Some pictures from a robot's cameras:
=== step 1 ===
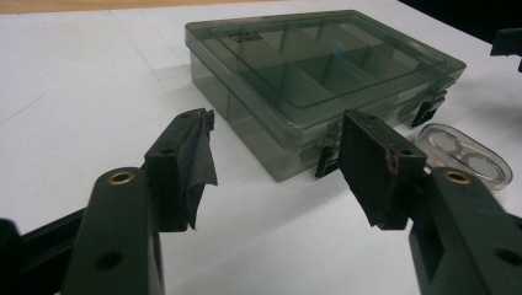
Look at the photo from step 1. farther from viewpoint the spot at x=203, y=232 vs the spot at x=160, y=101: The spot at x=160, y=101.
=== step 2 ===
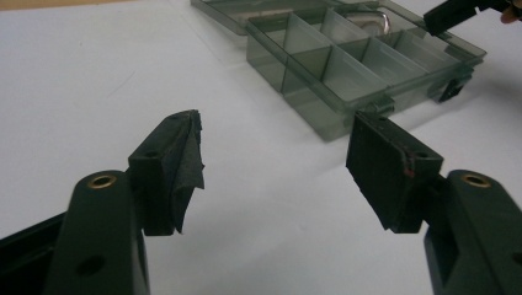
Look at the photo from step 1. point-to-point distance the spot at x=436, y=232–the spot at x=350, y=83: 0.154 m.
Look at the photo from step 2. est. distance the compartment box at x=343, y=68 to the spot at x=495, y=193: 0.174 m.
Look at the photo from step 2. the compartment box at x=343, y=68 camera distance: 0.222 m.
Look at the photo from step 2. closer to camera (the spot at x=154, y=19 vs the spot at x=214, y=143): The spot at x=214, y=143.
